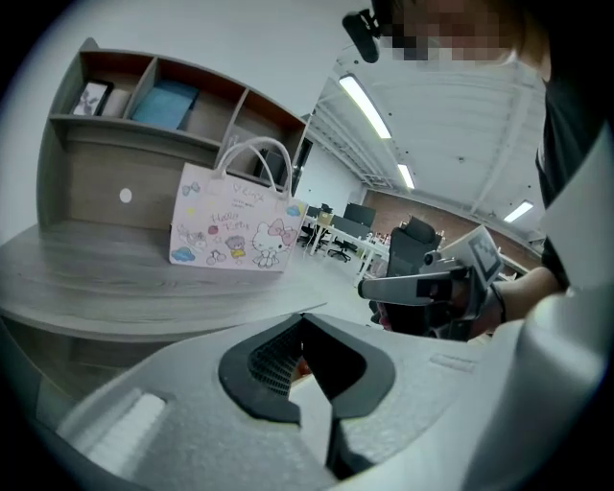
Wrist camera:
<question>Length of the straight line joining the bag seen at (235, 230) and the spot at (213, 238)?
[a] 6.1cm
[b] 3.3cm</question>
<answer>a</answer>
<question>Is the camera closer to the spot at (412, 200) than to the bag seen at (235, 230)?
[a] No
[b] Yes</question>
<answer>a</answer>
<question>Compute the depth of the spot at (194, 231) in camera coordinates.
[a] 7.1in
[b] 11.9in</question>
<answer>b</answer>
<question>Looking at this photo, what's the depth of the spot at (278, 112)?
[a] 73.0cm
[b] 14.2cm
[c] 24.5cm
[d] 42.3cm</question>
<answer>d</answer>
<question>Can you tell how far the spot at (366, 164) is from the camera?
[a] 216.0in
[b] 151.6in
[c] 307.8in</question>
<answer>b</answer>
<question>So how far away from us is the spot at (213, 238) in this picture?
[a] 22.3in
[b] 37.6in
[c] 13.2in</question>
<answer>c</answer>
